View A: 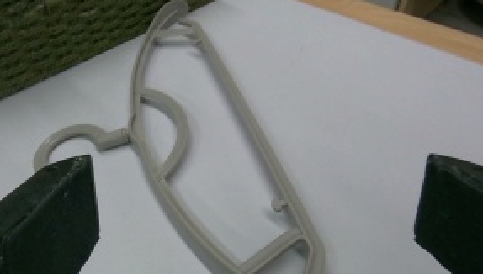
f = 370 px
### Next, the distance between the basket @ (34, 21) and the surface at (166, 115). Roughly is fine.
16 cm

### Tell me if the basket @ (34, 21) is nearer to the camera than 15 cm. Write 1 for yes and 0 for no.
0

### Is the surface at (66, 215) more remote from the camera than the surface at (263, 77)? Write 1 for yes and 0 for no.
0

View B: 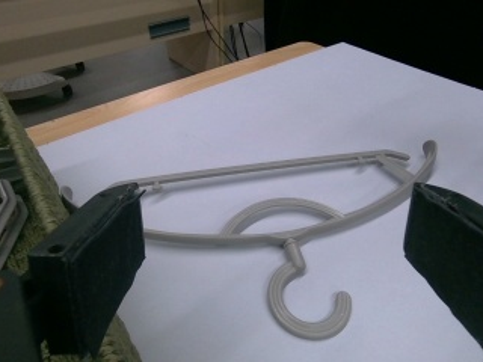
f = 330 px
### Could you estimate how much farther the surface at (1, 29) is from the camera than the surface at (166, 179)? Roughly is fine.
79 cm

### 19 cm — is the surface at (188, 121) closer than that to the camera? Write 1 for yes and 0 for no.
0

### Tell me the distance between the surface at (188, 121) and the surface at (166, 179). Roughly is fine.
14 cm

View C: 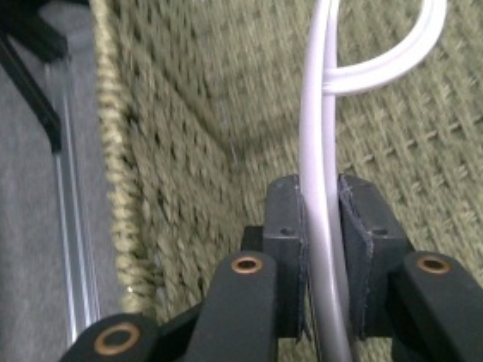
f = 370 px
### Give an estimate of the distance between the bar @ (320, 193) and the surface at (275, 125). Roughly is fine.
13 cm

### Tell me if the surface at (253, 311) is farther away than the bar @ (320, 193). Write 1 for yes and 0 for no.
0

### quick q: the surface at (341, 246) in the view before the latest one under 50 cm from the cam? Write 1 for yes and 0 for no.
1

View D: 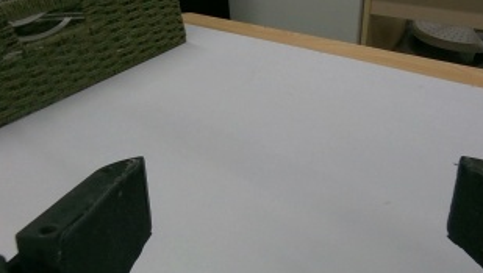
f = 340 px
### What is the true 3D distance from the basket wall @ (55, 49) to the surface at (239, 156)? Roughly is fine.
28 cm

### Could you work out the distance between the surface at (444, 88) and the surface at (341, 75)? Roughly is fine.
12 cm

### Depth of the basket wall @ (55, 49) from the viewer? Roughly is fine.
43 cm

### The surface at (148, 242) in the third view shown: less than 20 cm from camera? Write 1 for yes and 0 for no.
1

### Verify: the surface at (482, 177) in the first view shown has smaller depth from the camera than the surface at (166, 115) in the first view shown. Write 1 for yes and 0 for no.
1

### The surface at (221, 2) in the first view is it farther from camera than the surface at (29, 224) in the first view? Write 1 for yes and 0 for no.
1

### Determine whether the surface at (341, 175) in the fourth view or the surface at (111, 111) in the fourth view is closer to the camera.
The surface at (341, 175) in the fourth view

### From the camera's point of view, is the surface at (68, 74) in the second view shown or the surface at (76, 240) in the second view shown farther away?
The surface at (68, 74) in the second view shown

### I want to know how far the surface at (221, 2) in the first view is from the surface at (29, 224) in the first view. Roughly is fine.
48 cm

